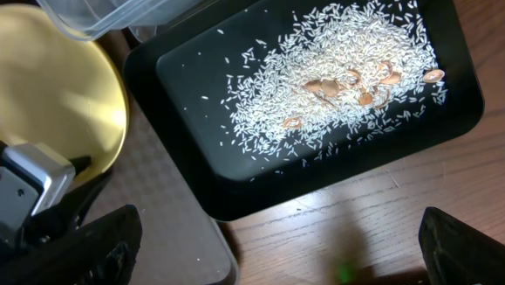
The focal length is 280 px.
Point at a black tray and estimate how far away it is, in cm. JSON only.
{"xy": [237, 188], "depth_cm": 31.7}
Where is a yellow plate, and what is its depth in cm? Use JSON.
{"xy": [63, 93], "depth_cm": 30.4}
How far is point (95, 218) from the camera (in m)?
0.351
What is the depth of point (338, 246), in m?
0.330
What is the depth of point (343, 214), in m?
0.317
